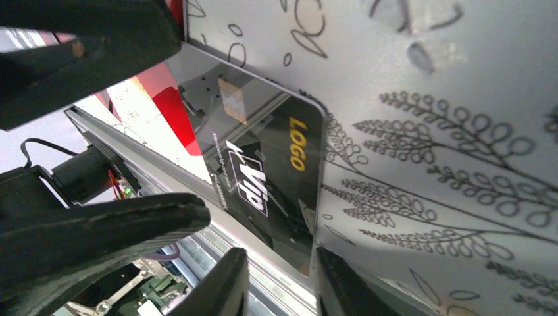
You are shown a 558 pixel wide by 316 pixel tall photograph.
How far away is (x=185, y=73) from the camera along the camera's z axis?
0.08 m

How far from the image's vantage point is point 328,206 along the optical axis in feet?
0.23

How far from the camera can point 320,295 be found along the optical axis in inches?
3.42

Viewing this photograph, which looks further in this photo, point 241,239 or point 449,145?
point 241,239

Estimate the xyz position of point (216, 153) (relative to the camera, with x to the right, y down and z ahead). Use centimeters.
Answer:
(-2.2, -0.2, 10.0)

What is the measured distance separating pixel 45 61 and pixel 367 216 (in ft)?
0.29

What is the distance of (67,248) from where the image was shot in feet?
0.13

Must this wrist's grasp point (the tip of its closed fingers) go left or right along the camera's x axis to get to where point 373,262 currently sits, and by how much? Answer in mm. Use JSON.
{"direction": "right", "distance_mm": 22}

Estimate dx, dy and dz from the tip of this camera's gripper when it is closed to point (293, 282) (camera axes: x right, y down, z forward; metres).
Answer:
(0.004, 0.019, 0.027)

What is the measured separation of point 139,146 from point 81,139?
55.2cm

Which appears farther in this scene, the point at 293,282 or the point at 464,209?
the point at 293,282

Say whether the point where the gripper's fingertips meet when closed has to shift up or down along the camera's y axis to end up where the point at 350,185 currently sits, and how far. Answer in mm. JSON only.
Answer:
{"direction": "up", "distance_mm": 29}

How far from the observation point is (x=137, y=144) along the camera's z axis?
0.762ft

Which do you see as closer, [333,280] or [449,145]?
[449,145]

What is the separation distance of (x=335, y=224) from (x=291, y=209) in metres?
0.01

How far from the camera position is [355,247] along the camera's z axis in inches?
2.87

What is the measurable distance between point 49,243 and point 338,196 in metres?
0.05

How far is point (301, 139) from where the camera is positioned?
0.06 m

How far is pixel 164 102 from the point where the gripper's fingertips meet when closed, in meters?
0.07

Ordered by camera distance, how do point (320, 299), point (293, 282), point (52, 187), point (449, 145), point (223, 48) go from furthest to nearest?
point (52, 187) > point (293, 282) > point (320, 299) > point (223, 48) > point (449, 145)

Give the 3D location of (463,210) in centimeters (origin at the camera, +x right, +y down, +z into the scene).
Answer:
(2.8, 0.8, 4.3)

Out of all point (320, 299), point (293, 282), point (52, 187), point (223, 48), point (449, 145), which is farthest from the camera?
point (52, 187)

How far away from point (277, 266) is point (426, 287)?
76 millimetres

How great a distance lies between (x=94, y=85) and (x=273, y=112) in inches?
2.06

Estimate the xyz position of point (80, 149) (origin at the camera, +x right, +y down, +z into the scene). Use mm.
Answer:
(-466, -25, 652)

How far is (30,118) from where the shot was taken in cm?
8.6

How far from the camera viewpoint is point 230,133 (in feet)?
0.27
